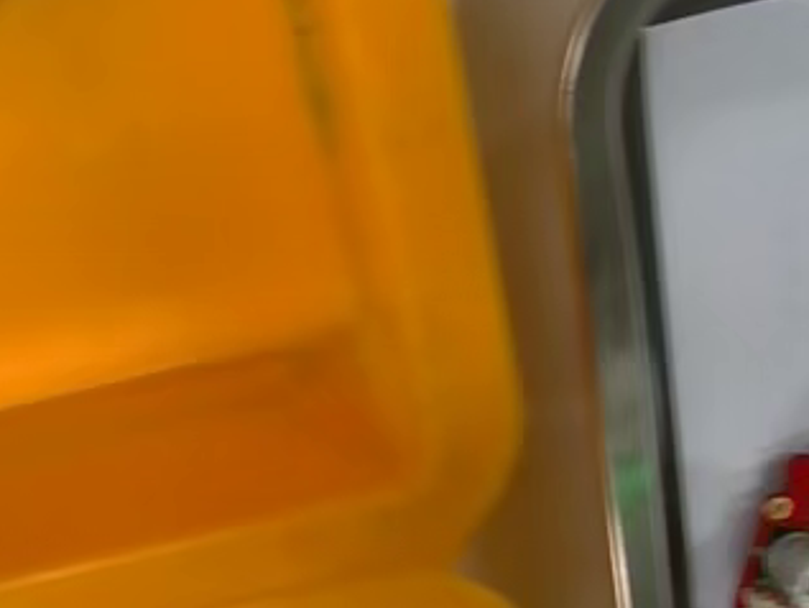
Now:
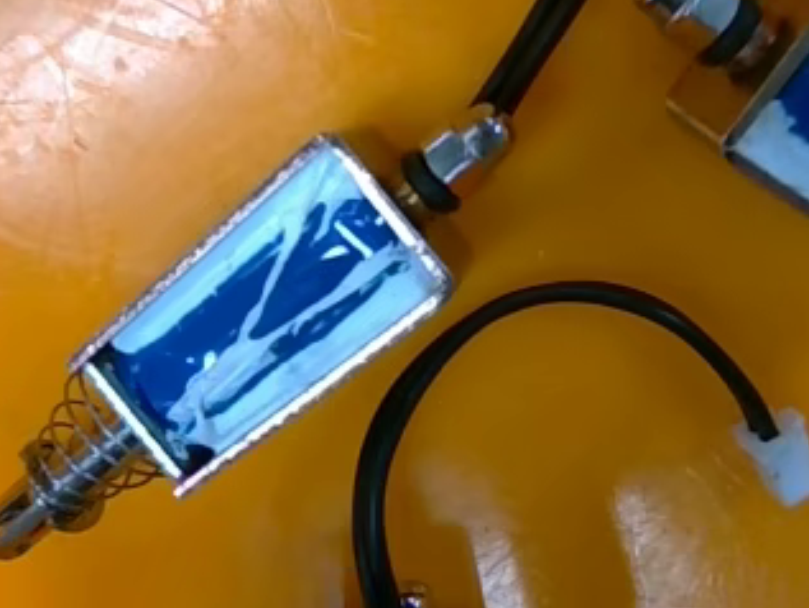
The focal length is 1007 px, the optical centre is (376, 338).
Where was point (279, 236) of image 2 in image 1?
out of view
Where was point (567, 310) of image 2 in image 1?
out of view
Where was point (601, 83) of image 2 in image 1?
out of view
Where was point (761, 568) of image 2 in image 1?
out of view
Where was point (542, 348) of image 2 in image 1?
out of view
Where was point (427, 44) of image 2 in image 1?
out of view
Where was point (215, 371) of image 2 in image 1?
out of view
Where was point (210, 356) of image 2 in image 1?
out of view
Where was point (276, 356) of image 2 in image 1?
out of view
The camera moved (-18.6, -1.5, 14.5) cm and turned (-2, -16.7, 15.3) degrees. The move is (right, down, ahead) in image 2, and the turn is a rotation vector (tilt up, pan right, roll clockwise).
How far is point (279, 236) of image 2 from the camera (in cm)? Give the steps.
In image 1: out of view, so can't triangulate
Depth by eye ≈ 7.7 cm
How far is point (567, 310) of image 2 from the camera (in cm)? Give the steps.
In image 1: out of view, so can't triangulate
Depth by eye ≈ 9.5 cm
